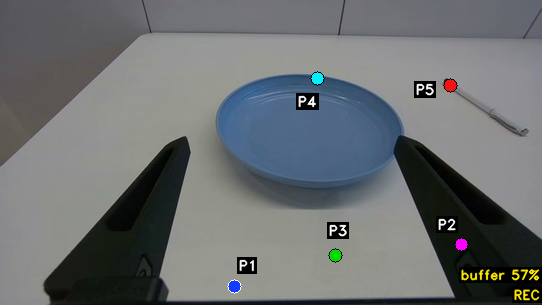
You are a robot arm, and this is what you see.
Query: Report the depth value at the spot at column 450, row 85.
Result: Approximately 0.417 metres.
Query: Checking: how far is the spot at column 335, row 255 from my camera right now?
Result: Approximately 0.209 metres.
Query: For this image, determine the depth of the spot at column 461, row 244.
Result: Approximately 0.079 metres.
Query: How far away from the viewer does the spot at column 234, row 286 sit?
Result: Approximately 0.191 metres.
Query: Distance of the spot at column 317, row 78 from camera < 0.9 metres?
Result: Yep.
